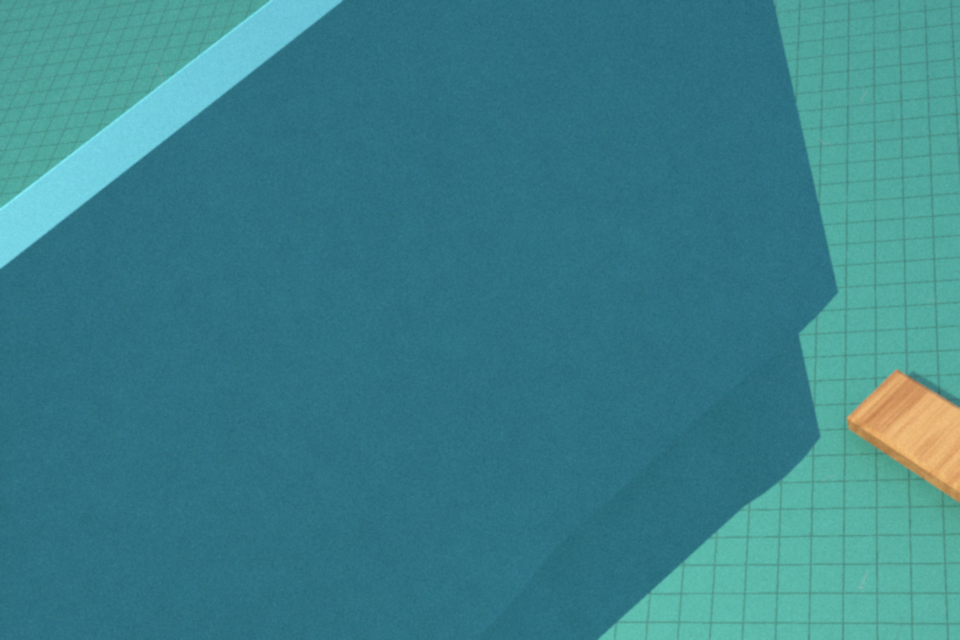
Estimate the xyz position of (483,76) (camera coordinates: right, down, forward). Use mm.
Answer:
(1, -41, 255)

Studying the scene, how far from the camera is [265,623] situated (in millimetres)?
288

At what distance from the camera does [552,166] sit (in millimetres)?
276

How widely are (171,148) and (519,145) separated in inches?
2.75

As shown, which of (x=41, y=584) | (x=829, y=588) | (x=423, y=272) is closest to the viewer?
(x=41, y=584)

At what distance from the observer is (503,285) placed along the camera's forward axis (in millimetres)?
283

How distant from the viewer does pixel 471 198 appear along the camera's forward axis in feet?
0.876

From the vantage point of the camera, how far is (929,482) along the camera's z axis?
1.889 feet

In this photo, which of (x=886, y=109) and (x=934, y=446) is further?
(x=886, y=109)

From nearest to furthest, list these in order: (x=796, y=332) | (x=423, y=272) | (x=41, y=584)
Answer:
(x=41, y=584) → (x=423, y=272) → (x=796, y=332)

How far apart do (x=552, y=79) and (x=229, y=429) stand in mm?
83

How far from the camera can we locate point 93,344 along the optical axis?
23.1cm

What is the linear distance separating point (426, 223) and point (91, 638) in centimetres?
9.3

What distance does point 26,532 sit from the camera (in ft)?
0.789

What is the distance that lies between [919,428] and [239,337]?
0.395 metres

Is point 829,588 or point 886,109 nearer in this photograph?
point 829,588

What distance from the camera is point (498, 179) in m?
0.269

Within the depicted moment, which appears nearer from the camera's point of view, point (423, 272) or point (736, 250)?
point (423, 272)

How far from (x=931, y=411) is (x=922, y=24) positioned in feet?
0.777

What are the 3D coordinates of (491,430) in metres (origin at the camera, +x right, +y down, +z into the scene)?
(0.002, 0.022, 0.302)

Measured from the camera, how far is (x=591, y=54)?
26.9cm

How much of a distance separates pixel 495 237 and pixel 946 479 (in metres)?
0.345

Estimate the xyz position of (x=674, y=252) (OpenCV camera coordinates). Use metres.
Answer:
(0.040, -0.014, 0.311)
